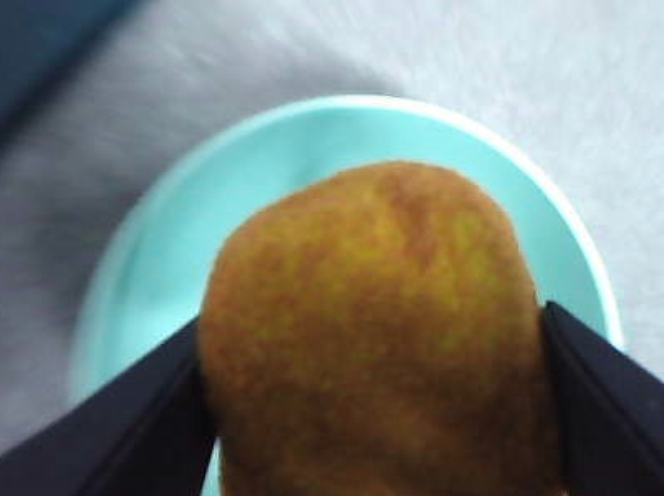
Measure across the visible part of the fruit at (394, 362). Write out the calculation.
Real size ≈ 4.5 cm
Edge pixels: (208, 392), (540, 339)
Size in the image = √((540 - 208)² + (392 - 339)²) = 336 px
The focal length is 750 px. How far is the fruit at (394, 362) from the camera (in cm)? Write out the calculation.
Distance = focal length × real size / size in the image = 750 × 4.5 / 336 = 10.0 cm
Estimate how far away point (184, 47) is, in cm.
23.4
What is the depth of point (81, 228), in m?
0.218
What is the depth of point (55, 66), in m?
0.222
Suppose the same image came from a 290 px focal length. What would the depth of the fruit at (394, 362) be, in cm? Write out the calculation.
Distance = focal length × real size / size in the image = 290 × 4.5 / 336 = 3.9 cm
